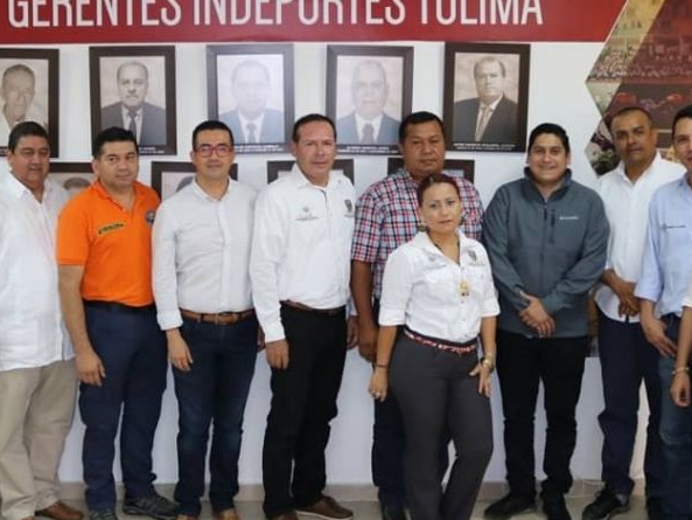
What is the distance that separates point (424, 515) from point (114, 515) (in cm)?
134

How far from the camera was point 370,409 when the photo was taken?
158 inches

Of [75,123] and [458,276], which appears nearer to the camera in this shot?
[458,276]

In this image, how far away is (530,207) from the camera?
3549 millimetres

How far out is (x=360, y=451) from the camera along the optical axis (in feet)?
13.2

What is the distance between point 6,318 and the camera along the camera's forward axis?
10.9 ft

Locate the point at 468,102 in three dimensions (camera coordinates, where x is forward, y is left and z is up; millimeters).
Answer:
(3920, -582, 753)

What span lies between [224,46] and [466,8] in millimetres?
1163

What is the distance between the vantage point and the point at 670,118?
4.00m

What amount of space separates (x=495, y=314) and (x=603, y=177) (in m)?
1.00

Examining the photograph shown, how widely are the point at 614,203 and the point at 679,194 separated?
0.35 meters

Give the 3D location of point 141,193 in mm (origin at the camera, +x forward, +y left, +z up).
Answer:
(3476, 890, 290)

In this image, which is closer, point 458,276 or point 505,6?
point 458,276

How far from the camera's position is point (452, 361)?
10.6ft

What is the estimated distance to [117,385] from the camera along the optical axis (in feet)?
11.3

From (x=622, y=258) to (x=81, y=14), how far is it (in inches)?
107

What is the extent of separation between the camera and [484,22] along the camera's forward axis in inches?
154

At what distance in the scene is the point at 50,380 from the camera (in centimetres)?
349

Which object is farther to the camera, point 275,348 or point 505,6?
point 505,6

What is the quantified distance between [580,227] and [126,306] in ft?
6.38

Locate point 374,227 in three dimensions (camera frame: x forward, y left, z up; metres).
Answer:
(3.45, -0.12, 0.14)
